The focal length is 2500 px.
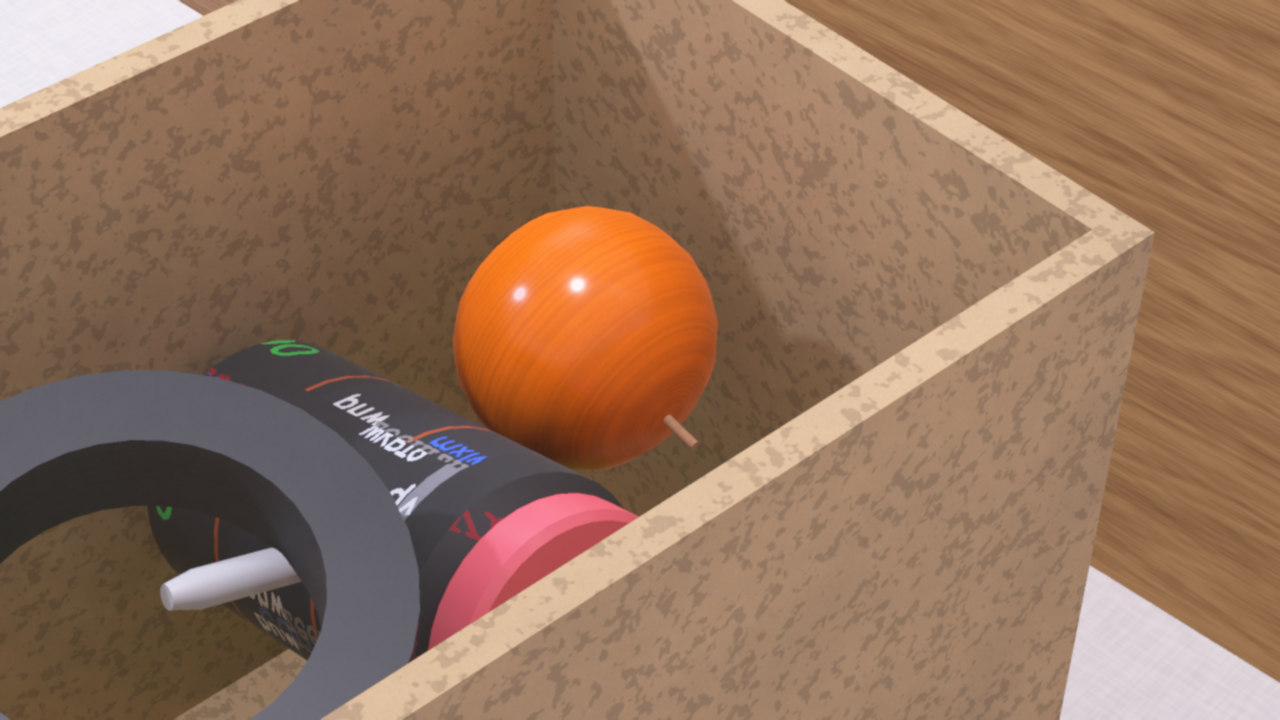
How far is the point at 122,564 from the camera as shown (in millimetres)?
663

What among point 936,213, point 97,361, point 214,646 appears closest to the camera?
point 936,213

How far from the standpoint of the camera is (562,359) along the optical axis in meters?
0.585

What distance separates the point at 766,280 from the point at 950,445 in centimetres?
12.9

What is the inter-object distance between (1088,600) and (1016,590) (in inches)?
6.86

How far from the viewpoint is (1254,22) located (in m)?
0.988

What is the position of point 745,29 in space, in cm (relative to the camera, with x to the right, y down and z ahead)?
(2.5, -7.9, 60.2)

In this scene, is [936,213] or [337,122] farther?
[337,122]

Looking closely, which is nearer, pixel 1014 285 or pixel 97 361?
pixel 1014 285

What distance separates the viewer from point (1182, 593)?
3.905 feet

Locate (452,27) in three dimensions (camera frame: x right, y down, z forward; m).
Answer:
(-0.048, -0.085, 0.641)

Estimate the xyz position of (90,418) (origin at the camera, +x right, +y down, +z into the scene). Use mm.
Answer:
(-117, 12, 532)

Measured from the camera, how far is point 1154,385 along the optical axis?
1132 millimetres

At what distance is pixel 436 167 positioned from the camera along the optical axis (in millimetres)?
665

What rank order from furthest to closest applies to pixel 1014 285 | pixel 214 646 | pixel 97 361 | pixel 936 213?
pixel 214 646, pixel 97 361, pixel 936 213, pixel 1014 285

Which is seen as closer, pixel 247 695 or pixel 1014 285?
pixel 1014 285

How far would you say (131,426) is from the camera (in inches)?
20.93

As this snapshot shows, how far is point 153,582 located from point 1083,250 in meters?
0.280

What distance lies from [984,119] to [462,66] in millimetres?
513

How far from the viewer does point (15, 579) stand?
2.094 feet

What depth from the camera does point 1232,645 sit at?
46.61 inches

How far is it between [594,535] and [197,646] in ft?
0.638

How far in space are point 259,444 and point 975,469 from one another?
15.4cm
